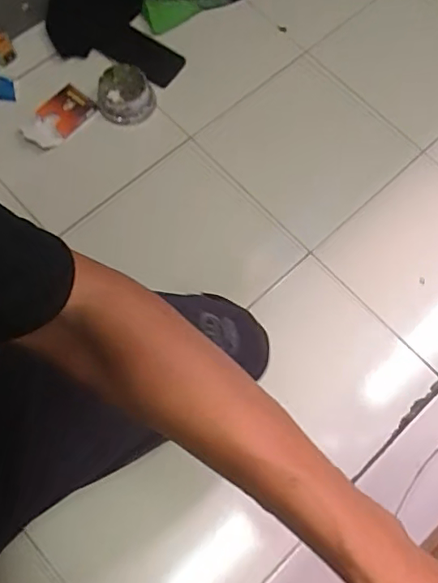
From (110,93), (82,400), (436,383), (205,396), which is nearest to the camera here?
(205,396)

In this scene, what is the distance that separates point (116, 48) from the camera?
101.1 cm

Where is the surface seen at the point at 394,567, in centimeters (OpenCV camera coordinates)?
(9.3, 14.6, 27.5)

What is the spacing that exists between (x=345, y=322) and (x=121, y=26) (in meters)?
0.676

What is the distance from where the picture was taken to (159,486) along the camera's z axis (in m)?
0.740

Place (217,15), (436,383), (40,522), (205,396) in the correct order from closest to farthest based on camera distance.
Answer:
(205,396) < (40,522) < (436,383) < (217,15)

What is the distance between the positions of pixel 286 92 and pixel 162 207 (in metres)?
0.309

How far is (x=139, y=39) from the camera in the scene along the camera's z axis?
3.274 ft

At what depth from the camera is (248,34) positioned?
1022 mm

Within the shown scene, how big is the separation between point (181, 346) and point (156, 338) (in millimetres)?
15

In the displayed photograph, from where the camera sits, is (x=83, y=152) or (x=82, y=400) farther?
(x=83, y=152)

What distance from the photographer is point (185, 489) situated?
0.741 m

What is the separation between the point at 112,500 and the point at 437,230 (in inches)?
26.33

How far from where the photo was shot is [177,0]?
989mm

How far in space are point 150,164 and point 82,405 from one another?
1.874 feet

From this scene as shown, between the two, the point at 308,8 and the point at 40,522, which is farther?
the point at 308,8

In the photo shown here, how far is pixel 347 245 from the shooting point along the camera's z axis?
2.895 ft

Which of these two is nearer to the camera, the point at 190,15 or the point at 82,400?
the point at 82,400

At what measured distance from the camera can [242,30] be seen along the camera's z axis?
1021 millimetres

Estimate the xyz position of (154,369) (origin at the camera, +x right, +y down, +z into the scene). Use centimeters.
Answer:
(-3.7, 4.6, 30.9)

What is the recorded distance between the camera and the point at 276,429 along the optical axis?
12.08 inches

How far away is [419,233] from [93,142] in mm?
580

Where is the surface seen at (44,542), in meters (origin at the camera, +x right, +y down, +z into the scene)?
(-0.237, 0.341, 0.721)
